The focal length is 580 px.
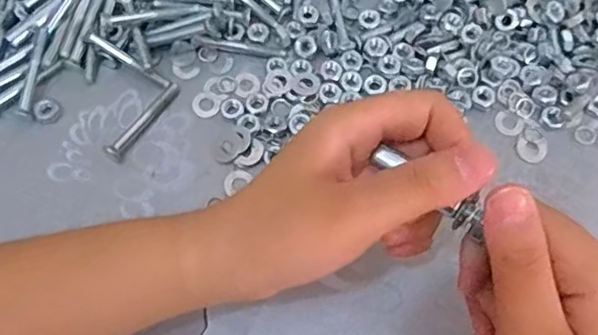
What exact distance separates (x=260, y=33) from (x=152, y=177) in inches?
4.33

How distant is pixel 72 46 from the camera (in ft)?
1.107

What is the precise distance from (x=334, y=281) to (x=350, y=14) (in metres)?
0.168

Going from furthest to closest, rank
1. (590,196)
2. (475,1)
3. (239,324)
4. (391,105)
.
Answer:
(475,1) > (590,196) > (239,324) > (391,105)

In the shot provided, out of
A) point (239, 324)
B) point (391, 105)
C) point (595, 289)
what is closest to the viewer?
point (595, 289)

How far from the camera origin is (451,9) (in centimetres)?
35.1

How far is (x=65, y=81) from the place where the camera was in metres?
0.334

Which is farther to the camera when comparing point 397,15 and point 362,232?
point 397,15

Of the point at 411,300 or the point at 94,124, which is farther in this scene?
the point at 94,124

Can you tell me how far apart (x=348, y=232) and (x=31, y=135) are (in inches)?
8.27

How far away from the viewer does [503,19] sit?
34.8 cm

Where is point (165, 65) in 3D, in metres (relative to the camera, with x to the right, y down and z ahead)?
(-0.079, -0.061, 0.343)

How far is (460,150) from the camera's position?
203 mm

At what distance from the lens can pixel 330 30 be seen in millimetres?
348

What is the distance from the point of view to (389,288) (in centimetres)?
29.2

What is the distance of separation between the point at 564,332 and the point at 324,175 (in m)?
0.096

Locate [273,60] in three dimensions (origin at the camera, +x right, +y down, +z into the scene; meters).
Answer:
(-0.015, -0.063, 0.342)

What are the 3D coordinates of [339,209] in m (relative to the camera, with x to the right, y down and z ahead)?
(0.014, 0.014, 0.197)

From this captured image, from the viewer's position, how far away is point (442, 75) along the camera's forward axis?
0.335 m

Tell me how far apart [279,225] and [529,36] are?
231mm

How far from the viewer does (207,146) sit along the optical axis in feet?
1.056

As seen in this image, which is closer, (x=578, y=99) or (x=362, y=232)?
(x=362, y=232)

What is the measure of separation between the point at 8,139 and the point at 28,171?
24 millimetres
